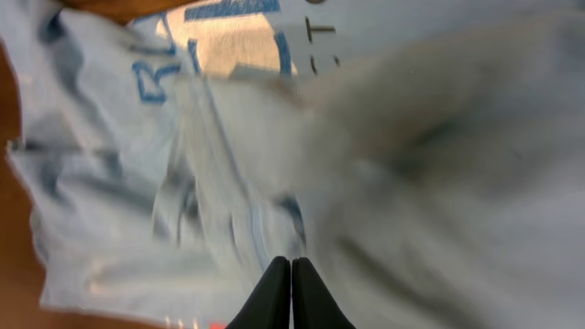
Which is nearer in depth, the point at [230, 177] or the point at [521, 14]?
The point at [521, 14].

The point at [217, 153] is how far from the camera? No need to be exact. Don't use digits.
Sixteen centimetres.

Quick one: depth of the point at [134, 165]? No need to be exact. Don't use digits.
Twenty centimetres.

